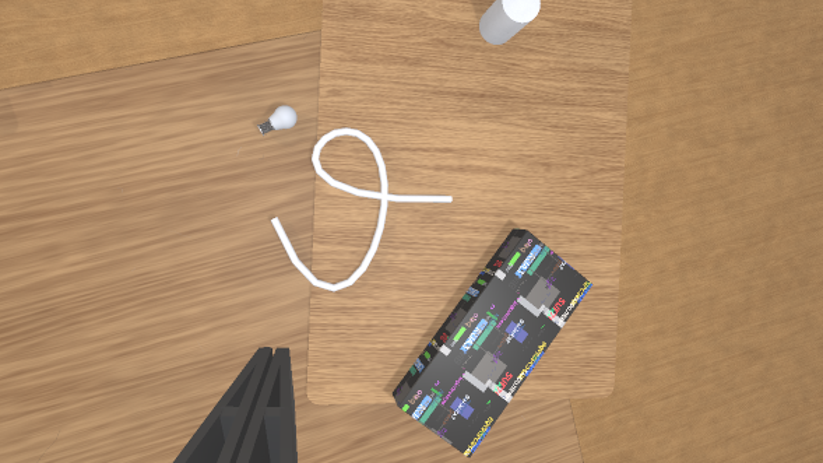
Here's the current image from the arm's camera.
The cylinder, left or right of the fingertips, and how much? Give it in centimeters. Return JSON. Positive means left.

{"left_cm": -13.8}

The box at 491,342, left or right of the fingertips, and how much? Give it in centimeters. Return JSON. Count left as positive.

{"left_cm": -12.7}

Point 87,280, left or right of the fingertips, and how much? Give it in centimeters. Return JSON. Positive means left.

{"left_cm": 22.6}

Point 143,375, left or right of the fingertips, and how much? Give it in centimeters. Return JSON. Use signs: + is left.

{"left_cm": 18.2}

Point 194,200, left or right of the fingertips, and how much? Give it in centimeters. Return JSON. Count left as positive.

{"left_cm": 13.9}

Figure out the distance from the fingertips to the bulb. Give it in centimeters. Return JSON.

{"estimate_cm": 31.0}

